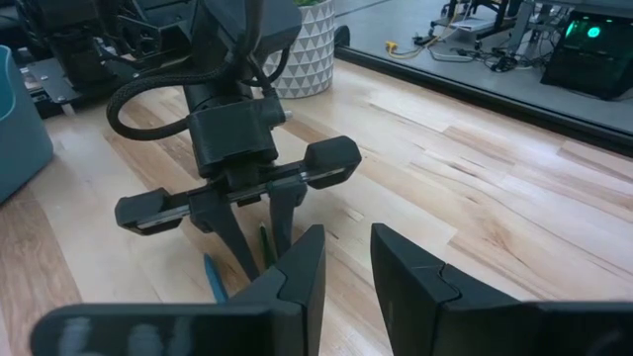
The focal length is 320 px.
- If the hand keeps moving straight where it points, how far until the fingertips are level with the teal bin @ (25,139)?
[A] 10cm
[B] 7cm
[C] 24cm
[D] 16cm
- C
- need to line the fingers up with the teal bin, which way, left or right?
[A] left
[B] right
- A
